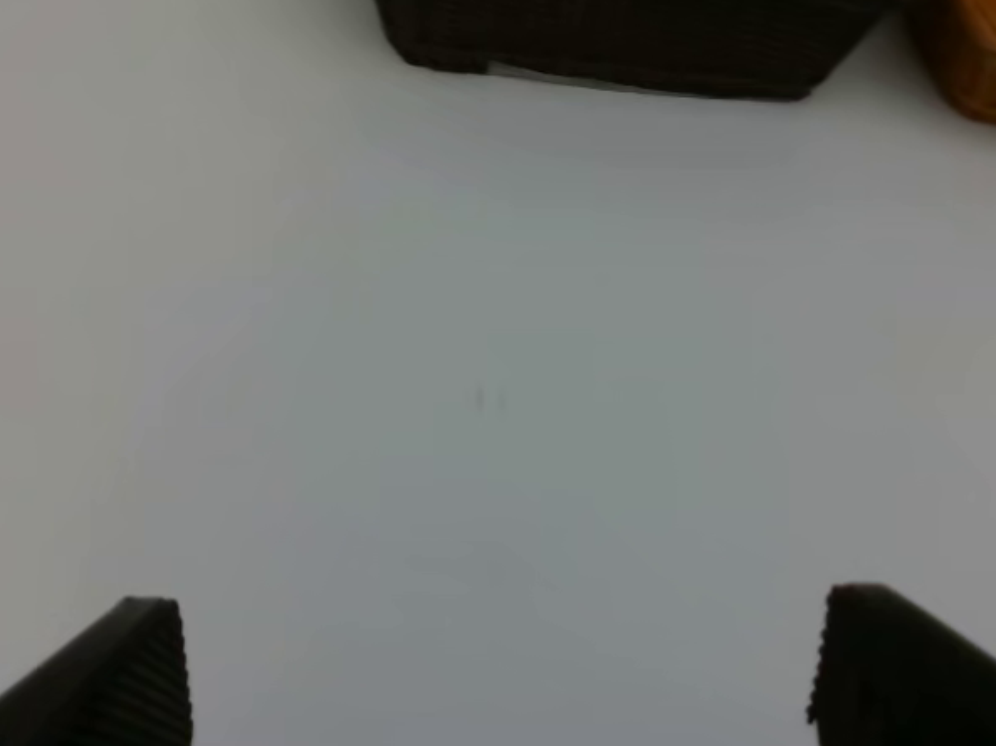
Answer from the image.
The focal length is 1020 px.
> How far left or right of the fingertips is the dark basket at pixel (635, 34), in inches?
right: 3.0in
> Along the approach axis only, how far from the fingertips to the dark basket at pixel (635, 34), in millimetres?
426mm
